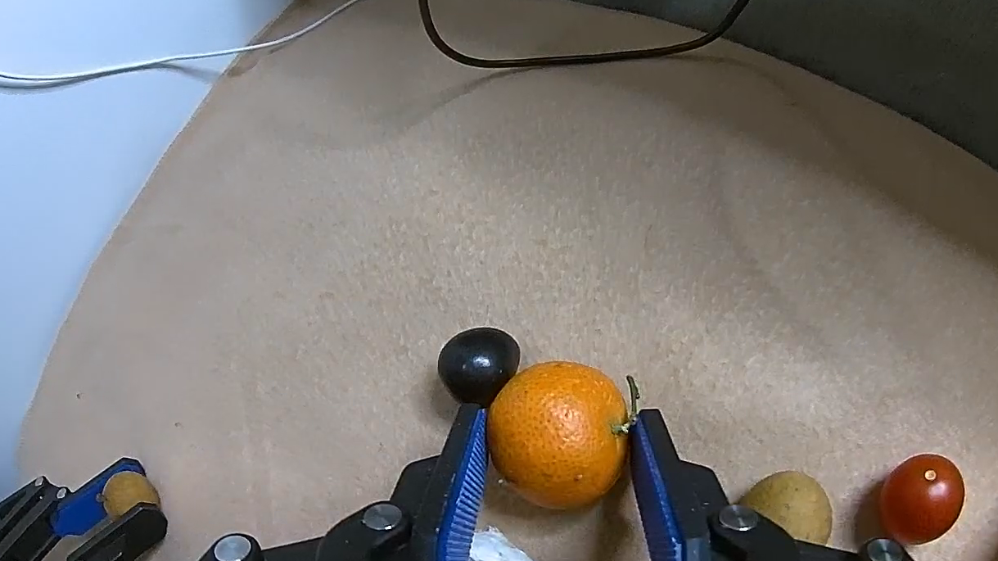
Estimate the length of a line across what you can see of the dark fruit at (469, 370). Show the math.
Real size ≈ 2.2 cm
Edges: (451, 393), (502, 331)
Apparent size = √((502 − 451)² + (393 − 331)²) = 80 px
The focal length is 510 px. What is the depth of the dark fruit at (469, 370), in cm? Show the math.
Distance = focal length × real size ÷ apparent size = 510 × 2.2 ÷ 80 = 14.0 cm
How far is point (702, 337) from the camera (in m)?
0.14
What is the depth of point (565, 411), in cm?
10.8
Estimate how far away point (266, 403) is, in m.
0.16
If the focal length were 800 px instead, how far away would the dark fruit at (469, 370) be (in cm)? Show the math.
Distance = focal length × real size ÷ apparent size = 800 × 2.2 ÷ 80 = 22.0 cm
